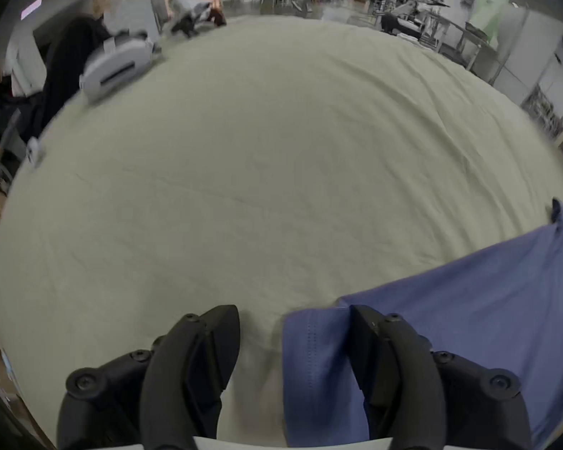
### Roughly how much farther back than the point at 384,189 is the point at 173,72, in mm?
77 mm

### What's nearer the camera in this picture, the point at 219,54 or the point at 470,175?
The point at 470,175

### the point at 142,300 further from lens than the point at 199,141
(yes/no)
No

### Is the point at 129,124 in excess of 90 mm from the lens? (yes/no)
Yes

